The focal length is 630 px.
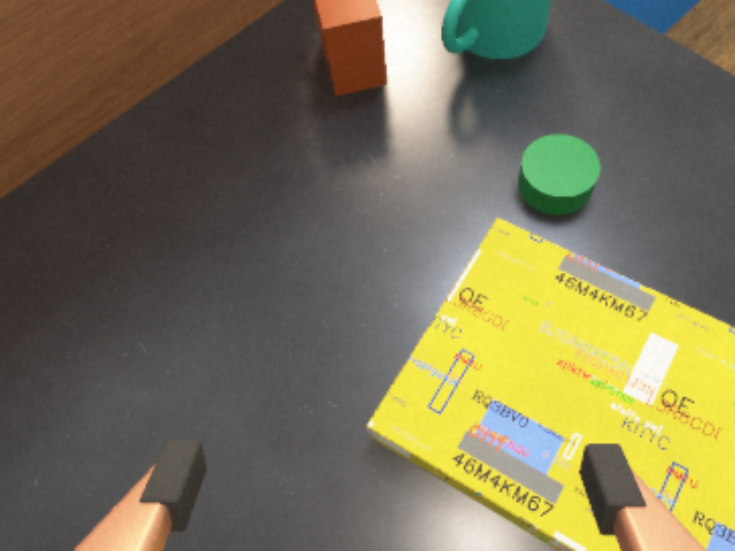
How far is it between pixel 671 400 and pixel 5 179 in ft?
1.91

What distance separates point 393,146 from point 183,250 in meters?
0.16

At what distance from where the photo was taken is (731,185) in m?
0.42

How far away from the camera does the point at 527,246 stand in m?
0.38

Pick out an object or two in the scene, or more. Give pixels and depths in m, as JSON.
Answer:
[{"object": "cap", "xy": [557, 173], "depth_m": 0.410}, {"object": "block", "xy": [349, 25], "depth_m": 0.432}, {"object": "box", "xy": [600, 375], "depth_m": 0.339}]

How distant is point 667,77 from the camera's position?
465mm

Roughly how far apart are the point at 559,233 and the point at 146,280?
0.900 feet

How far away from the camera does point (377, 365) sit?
38.3 cm

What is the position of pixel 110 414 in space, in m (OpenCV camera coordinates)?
(-0.154, 0.084, 0.384)

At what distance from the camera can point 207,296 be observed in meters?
0.41

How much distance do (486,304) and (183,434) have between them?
0.636 ft

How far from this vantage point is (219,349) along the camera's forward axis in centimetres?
39.7

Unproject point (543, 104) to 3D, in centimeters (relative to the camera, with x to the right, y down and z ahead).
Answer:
(12.9, -12.5, 46.4)

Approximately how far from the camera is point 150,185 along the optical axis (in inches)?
18.17

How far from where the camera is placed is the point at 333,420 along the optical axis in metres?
0.37
